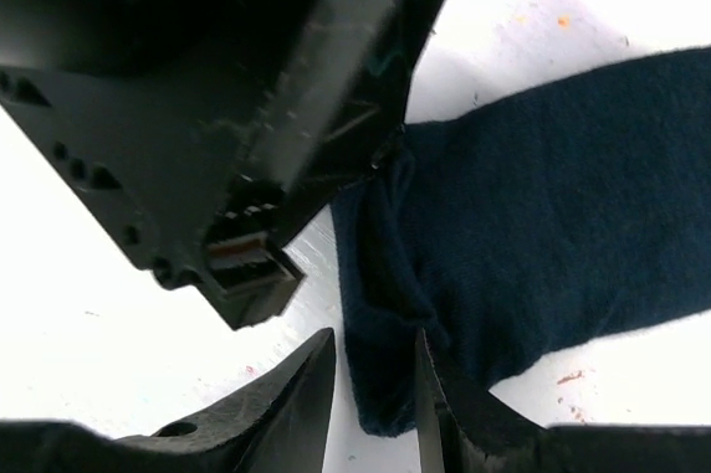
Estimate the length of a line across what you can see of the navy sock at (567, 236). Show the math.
Real span ≈ 8.0 cm
Endpoints: (524, 92), (598, 336)
Span in the image = √((598 − 524)² + (336 − 92)²) = 255 px
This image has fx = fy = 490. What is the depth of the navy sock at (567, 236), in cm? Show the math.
Depth = focal length × real span ÷ span in the image = 490 × 8.0 ÷ 255 = 15.4 cm
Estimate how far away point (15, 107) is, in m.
0.076
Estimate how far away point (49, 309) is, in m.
0.160
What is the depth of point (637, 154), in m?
0.152
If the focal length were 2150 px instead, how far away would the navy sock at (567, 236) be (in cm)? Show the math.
Depth = focal length × real span ÷ span in the image = 2150 × 8.0 ÷ 255 = 67.5 cm
